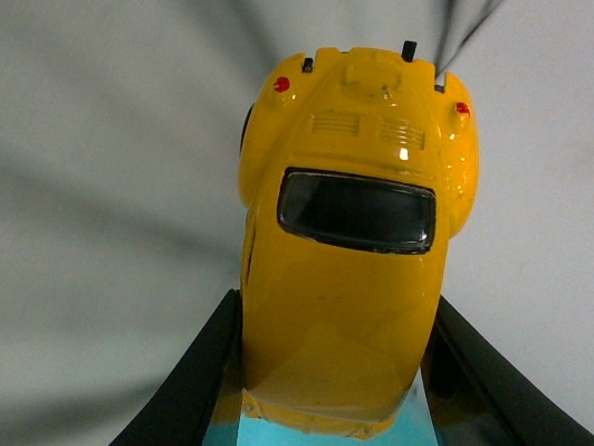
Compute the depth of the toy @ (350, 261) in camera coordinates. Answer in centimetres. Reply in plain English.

The distance between the lens and the toy @ (350, 261) is 7.3cm.

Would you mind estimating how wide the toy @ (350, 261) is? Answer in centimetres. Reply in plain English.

In reality, the toy @ (350, 261) is 3.4cm wide.

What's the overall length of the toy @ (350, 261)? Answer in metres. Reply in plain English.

From one end to the other, the toy @ (350, 261) is roughly 0.075m.

